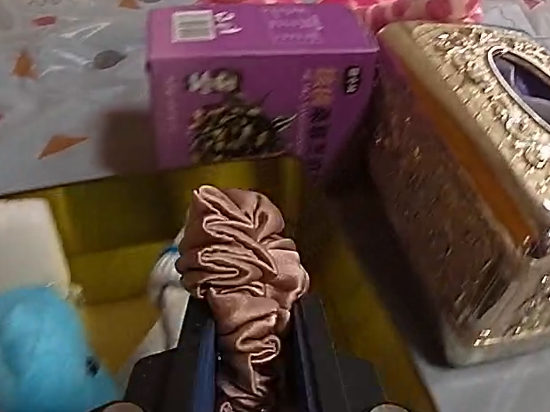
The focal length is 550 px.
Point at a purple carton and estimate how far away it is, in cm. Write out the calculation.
Pixel: (256, 91)
Endpoints: (149, 85), (373, 91)
Apparent size = sqrt((373 - 149)**2 + (91 - 85)**2) = 224 px
Physical size ~ 11.8 cm
Depth = focal length * physical size / apparent size = 550 * 11.8 / 224 = 29.0 cm
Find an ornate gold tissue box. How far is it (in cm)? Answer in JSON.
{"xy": [514, 198], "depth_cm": 19.9}
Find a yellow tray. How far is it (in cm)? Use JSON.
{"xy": [114, 260], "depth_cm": 28.8}
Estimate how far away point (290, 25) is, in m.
0.29
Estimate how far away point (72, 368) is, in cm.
18.6
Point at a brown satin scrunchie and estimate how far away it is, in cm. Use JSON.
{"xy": [247, 286], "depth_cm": 11.5}
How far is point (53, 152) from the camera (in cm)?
35.9
